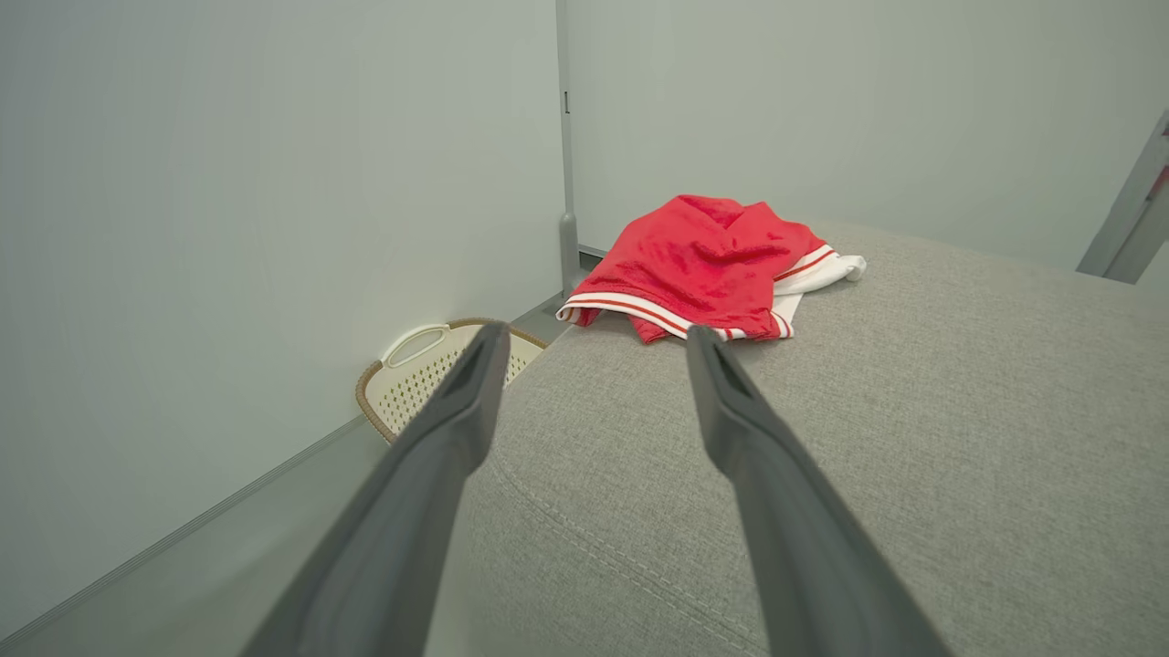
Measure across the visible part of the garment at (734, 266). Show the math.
Actual size ≈ 22.6 cm
Edge pixels: (593, 271), (863, 263)
Apparent size = √((863 − 593)² + (271 − 263)²) = 270 px
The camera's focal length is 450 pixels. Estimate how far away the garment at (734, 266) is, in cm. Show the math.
Depth = focal length × actual size ÷ apparent size = 450 × 22.6 ÷ 270 = 37.7 cm
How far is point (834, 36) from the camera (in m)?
0.678
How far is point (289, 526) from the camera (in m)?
0.568
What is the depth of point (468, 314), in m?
0.755
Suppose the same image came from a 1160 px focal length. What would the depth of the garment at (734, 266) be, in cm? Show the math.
Depth = focal length × actual size ÷ apparent size = 1160 × 22.6 ÷ 270 = 97.1 cm
